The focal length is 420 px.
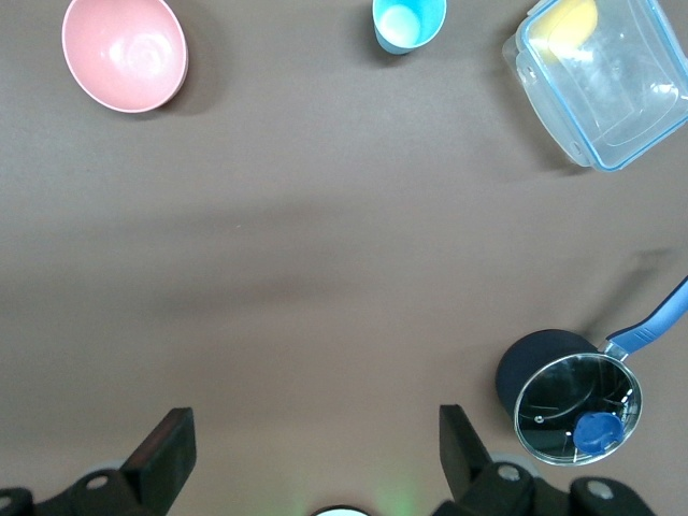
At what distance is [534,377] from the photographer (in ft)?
1.759

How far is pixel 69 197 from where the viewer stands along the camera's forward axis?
549 millimetres

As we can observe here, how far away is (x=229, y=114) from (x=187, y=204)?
131 mm

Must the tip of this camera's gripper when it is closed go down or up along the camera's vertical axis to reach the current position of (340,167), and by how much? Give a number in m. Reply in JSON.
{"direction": "up", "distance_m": 0.181}

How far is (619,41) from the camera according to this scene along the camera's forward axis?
0.474 metres

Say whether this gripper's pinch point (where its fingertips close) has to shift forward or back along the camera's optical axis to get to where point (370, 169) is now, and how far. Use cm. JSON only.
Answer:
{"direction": "forward", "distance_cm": 38.5}

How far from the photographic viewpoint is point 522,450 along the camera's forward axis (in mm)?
664

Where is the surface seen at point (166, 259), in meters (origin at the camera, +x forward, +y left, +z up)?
(0.573, 0.249, 0.000)

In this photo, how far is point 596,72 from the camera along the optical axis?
48.5 cm

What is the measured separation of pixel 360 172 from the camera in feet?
1.804

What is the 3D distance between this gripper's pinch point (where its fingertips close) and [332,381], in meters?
0.477

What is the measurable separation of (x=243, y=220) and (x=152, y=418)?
0.345 meters

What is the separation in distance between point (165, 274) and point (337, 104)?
0.329 metres

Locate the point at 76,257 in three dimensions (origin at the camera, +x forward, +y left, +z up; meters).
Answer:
(0.570, 0.373, 0.003)

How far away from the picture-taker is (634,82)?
491 millimetres

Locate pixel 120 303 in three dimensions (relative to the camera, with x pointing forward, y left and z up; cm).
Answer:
(58.8, 32.1, -6.3)

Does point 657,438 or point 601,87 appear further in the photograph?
point 657,438

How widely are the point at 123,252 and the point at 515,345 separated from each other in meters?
0.575

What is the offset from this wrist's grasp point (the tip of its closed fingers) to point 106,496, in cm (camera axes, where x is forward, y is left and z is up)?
(-6.6, 4.6, 0.4)

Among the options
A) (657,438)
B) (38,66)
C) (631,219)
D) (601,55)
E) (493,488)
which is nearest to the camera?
(493,488)

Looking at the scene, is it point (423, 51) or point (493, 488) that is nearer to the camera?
point (493, 488)

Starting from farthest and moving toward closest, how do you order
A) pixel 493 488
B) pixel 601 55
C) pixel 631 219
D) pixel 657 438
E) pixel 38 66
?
1. pixel 657 438
2. pixel 631 219
3. pixel 38 66
4. pixel 601 55
5. pixel 493 488

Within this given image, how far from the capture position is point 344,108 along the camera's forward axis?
20.85 inches

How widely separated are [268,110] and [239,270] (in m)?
0.217

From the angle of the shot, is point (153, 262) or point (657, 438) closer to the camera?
point (153, 262)

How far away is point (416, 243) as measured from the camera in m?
0.575

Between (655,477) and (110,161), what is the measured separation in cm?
96.3
